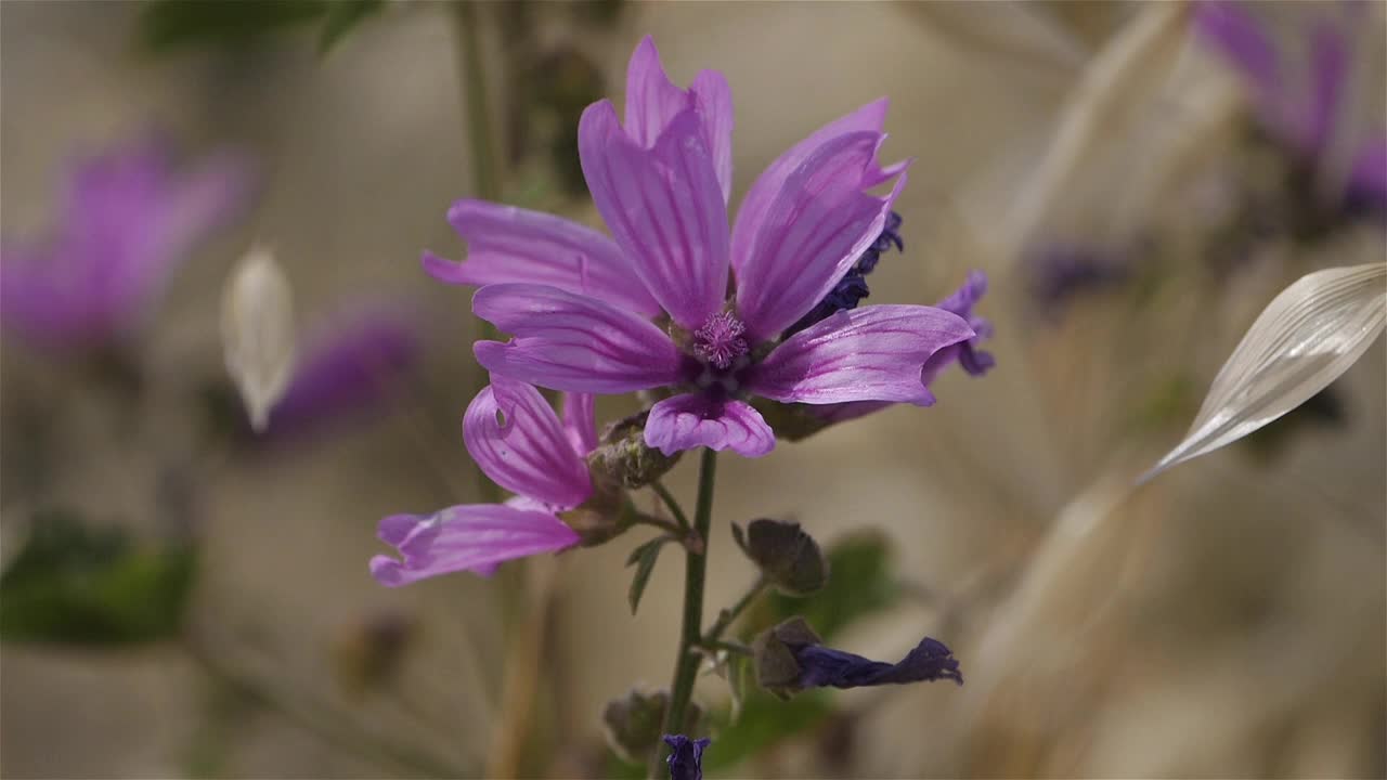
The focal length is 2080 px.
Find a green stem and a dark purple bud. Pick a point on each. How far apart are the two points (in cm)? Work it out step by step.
Green stem: at (689, 610), depth ≈ 16.8 cm
Dark purple bud: at (841, 667), depth ≈ 16.2 cm
Offset in the image plane ≈ 1.2 cm
Depth offset = 16.8 − 16.2 = 0.6 cm
Total distance = √(offset in the image plane² + depth offset²) = √(1.2² + 0.6²) = 1.3 cm
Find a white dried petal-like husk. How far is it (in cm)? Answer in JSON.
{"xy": [258, 334], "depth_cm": 21.4}
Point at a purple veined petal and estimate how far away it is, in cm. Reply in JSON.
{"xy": [540, 256], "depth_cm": 17.4}
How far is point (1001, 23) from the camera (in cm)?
26.6
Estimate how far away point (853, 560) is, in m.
0.253
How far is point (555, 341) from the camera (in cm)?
16.3
